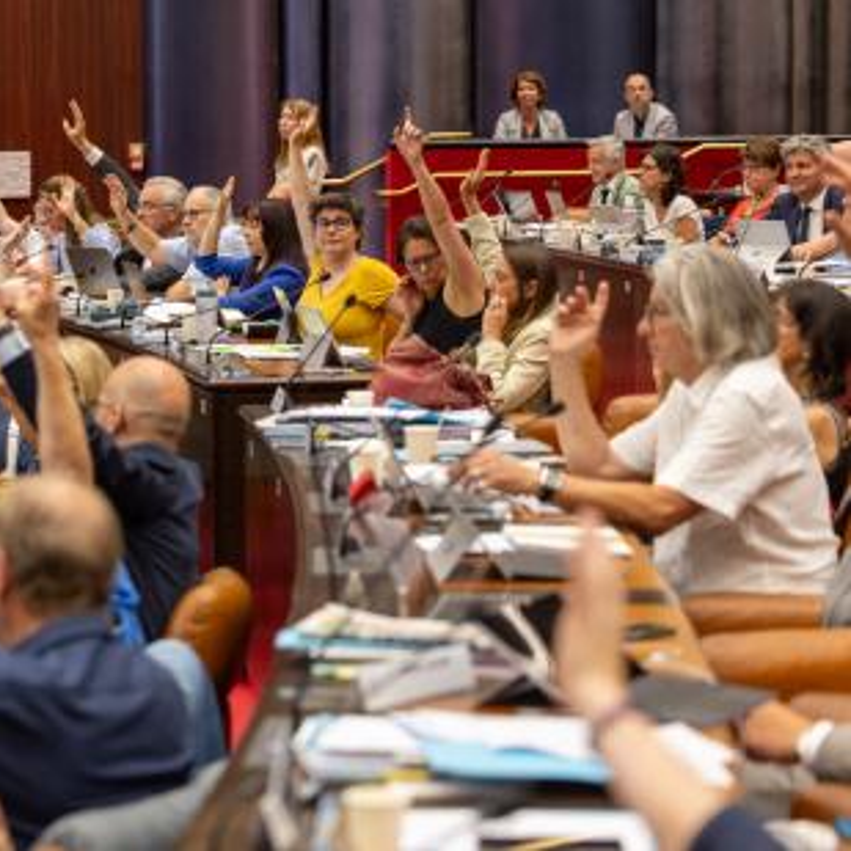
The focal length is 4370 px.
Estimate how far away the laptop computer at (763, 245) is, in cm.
1639.7
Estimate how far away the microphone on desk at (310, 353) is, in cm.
1181.6
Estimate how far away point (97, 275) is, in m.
18.070
